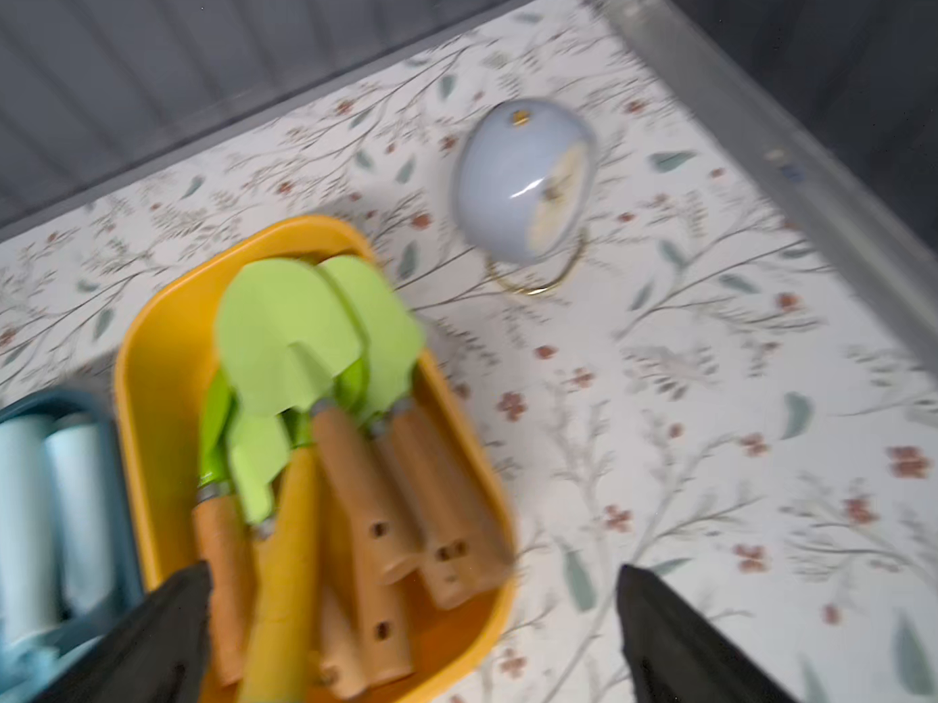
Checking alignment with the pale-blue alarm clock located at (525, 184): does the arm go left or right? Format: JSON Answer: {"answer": "right"}
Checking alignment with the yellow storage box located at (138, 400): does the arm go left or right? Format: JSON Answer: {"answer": "left"}
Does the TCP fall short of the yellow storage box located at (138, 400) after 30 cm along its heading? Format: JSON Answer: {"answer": false}
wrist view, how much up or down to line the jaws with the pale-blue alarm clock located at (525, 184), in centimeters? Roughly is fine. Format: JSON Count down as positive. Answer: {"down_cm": -5}
